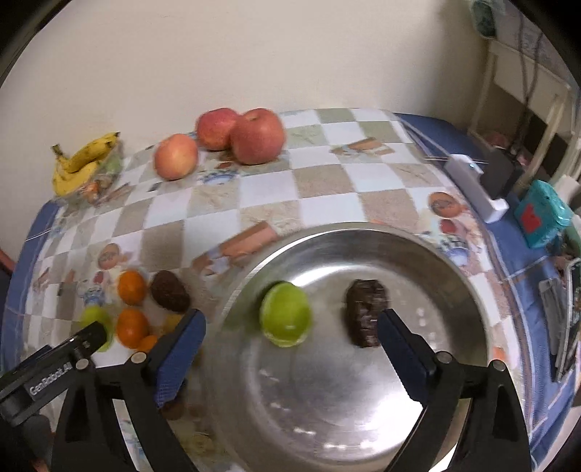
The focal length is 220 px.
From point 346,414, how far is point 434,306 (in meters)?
0.123

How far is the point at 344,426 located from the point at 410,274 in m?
0.145

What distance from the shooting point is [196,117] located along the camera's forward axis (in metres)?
0.356

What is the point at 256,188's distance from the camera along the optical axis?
25.8 cm

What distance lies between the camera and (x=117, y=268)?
0.222 m

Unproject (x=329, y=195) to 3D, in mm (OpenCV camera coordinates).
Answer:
(45, -59, 239)

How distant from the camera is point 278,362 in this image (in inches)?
6.42

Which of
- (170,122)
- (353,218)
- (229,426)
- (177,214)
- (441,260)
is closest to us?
(229,426)

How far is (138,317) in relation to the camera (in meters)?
0.166

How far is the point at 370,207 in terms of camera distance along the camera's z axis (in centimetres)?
22.8

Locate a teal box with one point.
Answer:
[543, 214]

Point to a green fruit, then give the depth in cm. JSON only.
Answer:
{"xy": [286, 314], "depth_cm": 15.4}

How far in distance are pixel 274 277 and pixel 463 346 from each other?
0.184 meters

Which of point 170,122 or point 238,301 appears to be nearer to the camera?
point 238,301

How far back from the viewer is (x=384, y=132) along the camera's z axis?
32.0 cm

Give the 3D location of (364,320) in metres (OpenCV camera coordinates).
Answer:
(0.055, 0.052, 0.152)

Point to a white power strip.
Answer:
(476, 182)

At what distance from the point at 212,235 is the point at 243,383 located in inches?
5.94

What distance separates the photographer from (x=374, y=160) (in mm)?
280

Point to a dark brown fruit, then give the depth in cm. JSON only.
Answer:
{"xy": [366, 312], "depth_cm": 15.3}

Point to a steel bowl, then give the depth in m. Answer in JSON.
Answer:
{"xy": [429, 254], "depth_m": 0.171}
